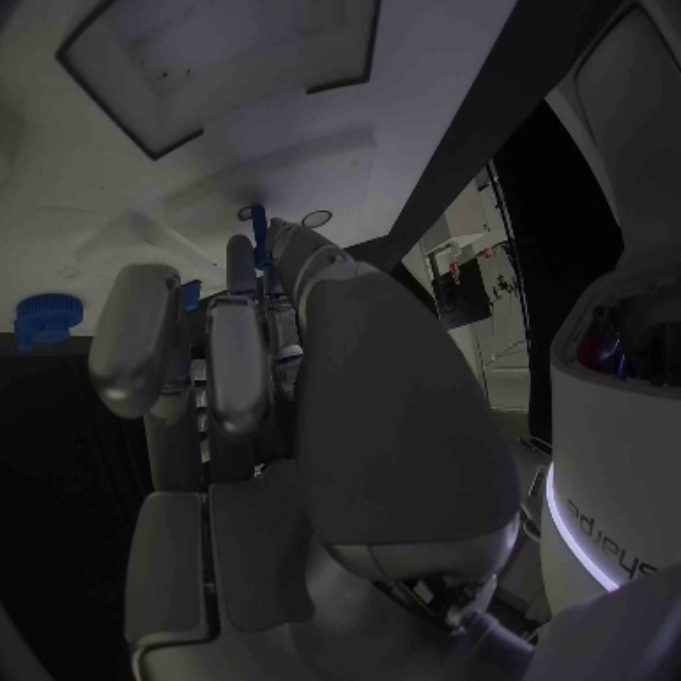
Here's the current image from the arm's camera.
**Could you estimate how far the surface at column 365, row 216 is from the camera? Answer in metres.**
0.194 metres.

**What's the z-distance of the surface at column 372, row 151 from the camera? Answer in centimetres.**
10.2 centimetres.

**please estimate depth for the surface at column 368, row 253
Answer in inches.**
12.5 inches.

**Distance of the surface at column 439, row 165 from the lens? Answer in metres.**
0.148 metres.

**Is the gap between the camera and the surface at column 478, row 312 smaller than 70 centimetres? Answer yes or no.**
No.

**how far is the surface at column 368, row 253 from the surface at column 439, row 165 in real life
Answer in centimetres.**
17.3 centimetres.

